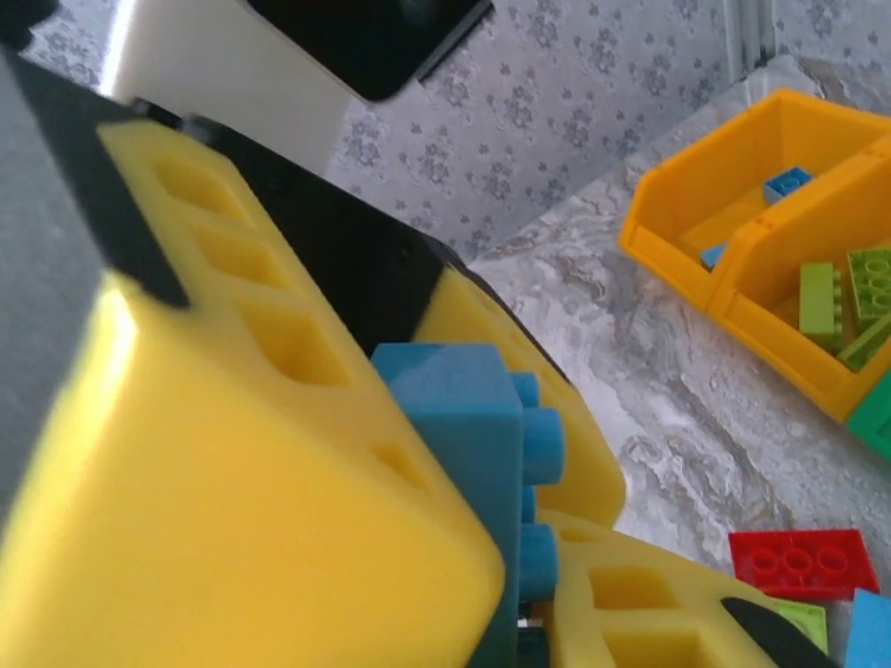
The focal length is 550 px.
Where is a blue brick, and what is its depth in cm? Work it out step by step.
Location: (797, 174)
Endpoints: (764, 196), (804, 171)
Size in pixels = sqrt((804 - 764)**2 + (196 - 171)**2) = 47 px
Actual size ~ 3.9 cm
Distance = focal length * actual size / size in pixels = 550 * 3.9 / 47 = 45.6 cm
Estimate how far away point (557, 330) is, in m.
0.504
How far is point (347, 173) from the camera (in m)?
0.589
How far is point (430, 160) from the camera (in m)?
0.616
